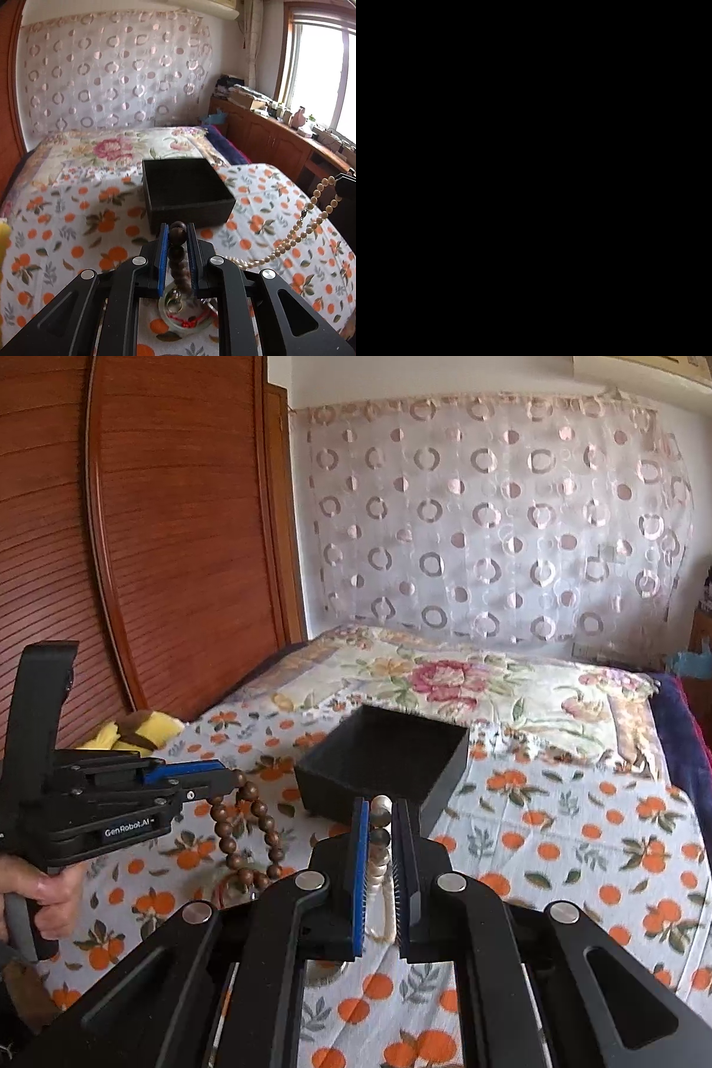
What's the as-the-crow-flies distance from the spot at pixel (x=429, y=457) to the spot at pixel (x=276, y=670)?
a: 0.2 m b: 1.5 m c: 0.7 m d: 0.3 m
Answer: b: 1.5 m
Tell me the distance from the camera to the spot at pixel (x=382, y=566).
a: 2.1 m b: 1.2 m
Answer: a: 2.1 m
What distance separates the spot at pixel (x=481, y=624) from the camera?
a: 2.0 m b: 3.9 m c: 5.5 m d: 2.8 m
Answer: a: 2.0 m
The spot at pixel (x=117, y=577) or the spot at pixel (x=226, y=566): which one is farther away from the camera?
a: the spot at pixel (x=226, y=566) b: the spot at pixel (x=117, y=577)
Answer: a: the spot at pixel (x=226, y=566)
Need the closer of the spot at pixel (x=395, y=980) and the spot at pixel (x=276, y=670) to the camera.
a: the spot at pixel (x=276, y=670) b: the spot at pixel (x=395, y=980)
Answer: b: the spot at pixel (x=395, y=980)
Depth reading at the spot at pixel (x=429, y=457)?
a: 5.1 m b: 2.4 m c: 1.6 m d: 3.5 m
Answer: c: 1.6 m
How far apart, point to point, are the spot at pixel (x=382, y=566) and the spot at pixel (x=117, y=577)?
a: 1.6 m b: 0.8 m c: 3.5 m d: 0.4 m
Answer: a: 1.6 m
